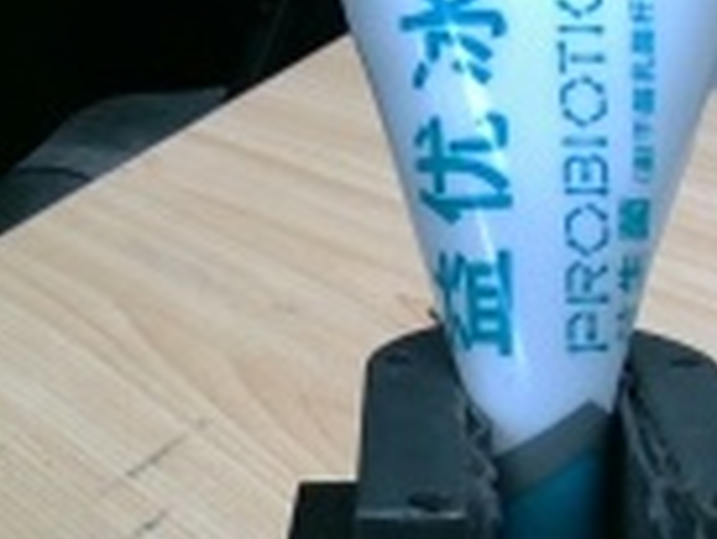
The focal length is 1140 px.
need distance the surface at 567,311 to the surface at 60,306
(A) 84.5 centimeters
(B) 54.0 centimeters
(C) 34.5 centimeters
C

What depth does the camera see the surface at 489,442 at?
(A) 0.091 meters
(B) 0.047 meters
A

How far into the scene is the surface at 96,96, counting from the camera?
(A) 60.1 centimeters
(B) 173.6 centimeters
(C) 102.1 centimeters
B

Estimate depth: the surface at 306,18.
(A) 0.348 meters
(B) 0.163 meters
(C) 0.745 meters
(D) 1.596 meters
D

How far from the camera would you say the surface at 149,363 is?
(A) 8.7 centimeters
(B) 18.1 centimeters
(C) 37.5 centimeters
C

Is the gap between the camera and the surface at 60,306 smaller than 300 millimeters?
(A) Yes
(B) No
B

